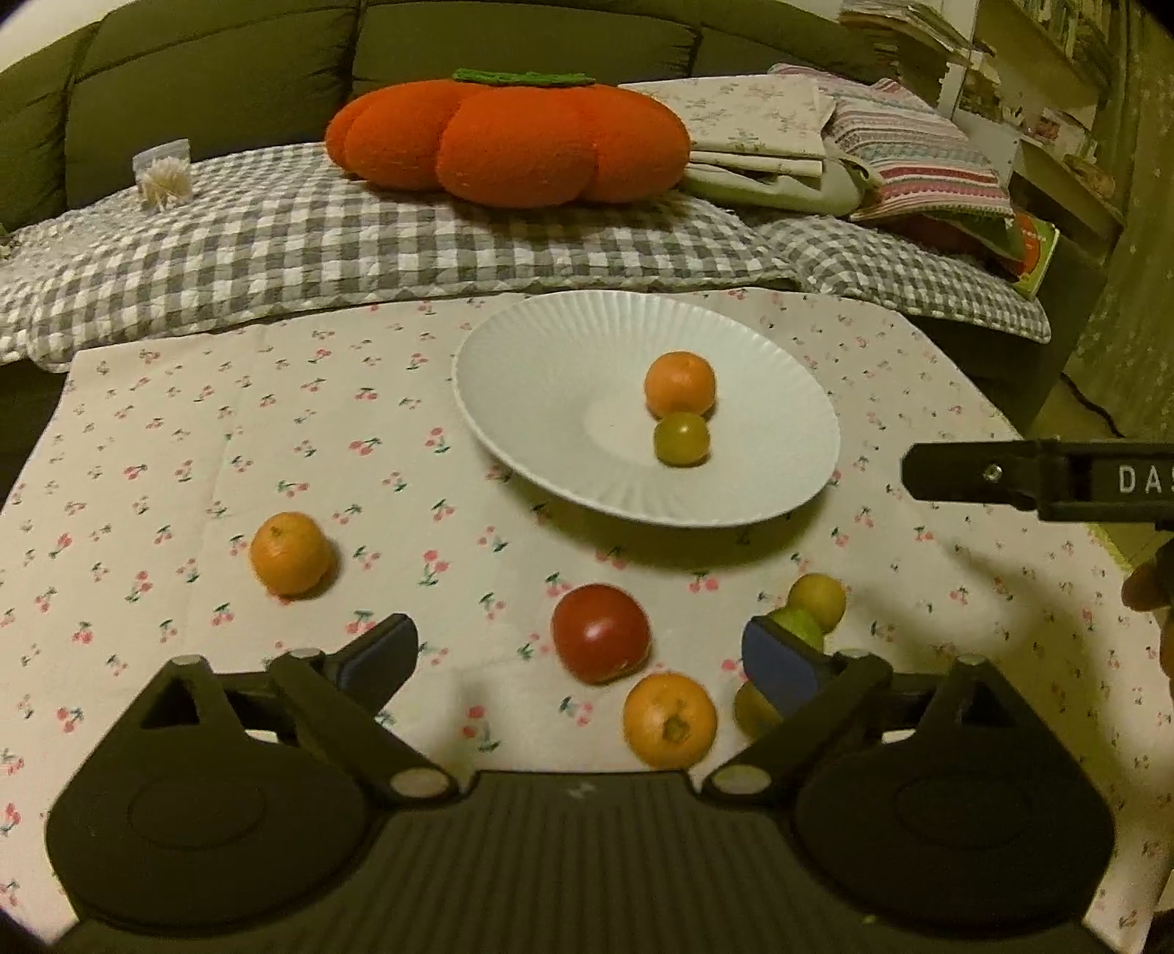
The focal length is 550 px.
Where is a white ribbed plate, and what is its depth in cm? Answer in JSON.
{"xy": [513, 345], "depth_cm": 31.0}
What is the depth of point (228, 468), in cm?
25.8
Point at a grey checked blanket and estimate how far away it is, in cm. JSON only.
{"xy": [367, 241], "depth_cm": 37.4}
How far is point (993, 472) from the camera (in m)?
0.116
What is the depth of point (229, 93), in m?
0.559
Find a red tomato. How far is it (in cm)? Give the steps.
Position in the image: (602, 632)
Endpoints: (583, 585), (618, 678)
Apparent span = √((618 − 583)² + (678 − 585)²) = 99 px
Physical span ≈ 3.7 cm
Distance from the camera = focal length × physical span ÷ apparent span = 550 × 3.7 ÷ 99 = 20.6 cm
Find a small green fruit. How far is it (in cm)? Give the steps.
Position in the image: (682, 438)
Endpoints: (653, 440), (709, 440)
Apparent span = 709 − 653 = 56 px
Physical span ≈ 2.9 cm
Distance from the camera = focal length × physical span ÷ apparent span = 550 × 2.9 ÷ 56 = 28.5 cm
